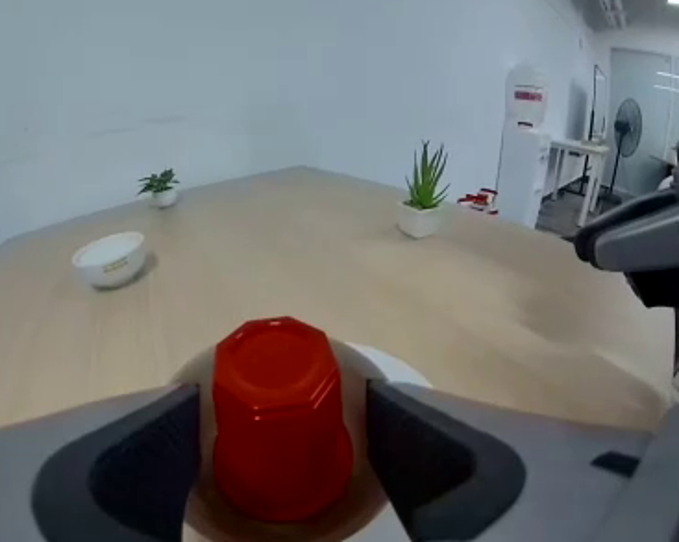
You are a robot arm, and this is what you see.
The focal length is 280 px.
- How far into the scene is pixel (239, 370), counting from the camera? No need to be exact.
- 9 centimeters
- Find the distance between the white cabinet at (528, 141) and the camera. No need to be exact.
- 180 centimeters
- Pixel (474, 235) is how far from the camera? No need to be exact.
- 42 centimeters
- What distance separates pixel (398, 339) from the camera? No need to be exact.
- 24 centimeters
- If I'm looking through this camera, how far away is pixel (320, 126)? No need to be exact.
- 98 centimeters
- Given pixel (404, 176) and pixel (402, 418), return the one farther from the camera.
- pixel (404, 176)
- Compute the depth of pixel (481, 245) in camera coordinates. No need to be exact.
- 39 centimeters
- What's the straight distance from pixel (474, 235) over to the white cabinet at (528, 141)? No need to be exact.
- 202 centimeters
